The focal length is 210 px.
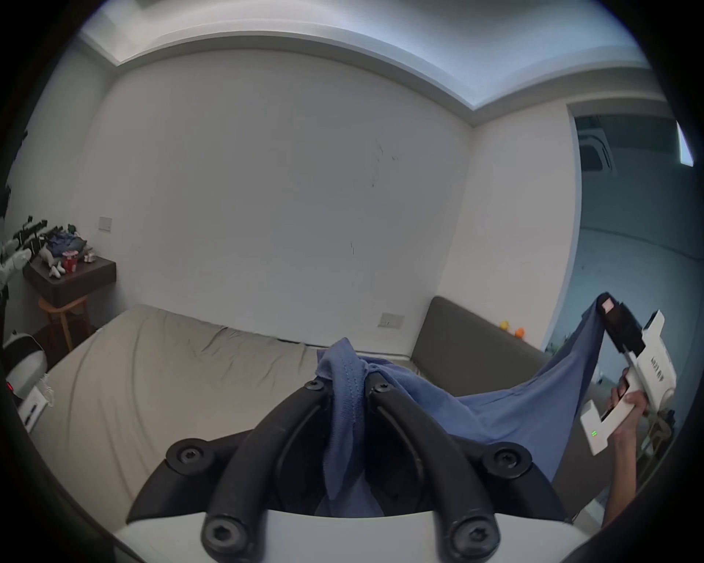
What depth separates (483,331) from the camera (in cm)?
89.6

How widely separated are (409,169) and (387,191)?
0.214 meters

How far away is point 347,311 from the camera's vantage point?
127.6 centimetres

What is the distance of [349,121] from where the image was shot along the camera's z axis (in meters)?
0.983

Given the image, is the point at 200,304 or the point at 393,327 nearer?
the point at 200,304

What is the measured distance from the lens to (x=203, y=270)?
39.58 inches

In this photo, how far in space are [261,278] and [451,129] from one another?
5.334 feet

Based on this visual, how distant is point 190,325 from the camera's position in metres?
0.968

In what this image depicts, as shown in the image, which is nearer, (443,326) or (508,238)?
(508,238)

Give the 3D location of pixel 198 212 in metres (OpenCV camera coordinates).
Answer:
(-0.862, -0.395, 0.917)

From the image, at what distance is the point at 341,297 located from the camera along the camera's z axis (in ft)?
4.083

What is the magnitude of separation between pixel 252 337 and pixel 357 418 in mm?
1216

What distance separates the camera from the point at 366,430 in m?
0.084

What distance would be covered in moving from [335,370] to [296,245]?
108.2cm

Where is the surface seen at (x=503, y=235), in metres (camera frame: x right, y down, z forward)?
(0.833, -0.260, 0.937)

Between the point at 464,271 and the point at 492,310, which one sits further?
the point at 464,271

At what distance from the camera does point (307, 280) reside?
1.172 metres

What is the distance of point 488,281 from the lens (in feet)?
3.290

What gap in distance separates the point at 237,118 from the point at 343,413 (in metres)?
1.397

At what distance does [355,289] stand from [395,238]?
1.292 ft

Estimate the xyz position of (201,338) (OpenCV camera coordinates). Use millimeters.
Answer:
(-810, 303, 909)
